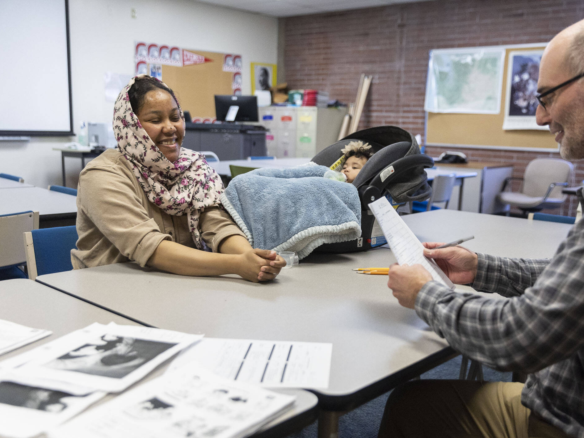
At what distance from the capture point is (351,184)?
68.9 inches

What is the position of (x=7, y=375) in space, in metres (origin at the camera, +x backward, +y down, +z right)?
(-0.88, 0.26, -0.48)

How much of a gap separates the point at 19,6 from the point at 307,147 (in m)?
4.22

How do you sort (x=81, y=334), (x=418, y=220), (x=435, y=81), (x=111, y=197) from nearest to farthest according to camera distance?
(x=81, y=334) → (x=111, y=197) → (x=418, y=220) → (x=435, y=81)

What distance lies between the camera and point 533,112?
6692 mm

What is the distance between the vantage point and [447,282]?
4.32ft

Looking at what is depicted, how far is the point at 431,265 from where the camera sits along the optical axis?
4.18 feet

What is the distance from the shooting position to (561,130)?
1074 millimetres

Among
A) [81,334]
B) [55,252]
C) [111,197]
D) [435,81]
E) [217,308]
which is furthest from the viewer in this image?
[435,81]

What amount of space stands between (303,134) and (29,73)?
3843 mm

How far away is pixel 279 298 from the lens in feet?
4.37

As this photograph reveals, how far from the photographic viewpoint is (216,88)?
27.1 feet

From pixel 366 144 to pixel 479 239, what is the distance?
24.5 inches

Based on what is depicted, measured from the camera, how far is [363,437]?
6.71 ft

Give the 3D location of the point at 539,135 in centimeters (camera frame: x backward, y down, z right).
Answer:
(-662, -108, 320)

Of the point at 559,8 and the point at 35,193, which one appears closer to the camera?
the point at 35,193

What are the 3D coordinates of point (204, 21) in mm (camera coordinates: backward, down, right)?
(-8006, -3062, -1348)

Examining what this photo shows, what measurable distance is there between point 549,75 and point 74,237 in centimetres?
161

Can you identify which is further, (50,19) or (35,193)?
(50,19)

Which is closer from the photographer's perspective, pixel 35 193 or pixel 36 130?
pixel 35 193

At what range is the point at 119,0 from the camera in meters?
7.00

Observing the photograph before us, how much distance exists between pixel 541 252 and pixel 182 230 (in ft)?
4.40

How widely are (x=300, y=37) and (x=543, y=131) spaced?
4.32 m
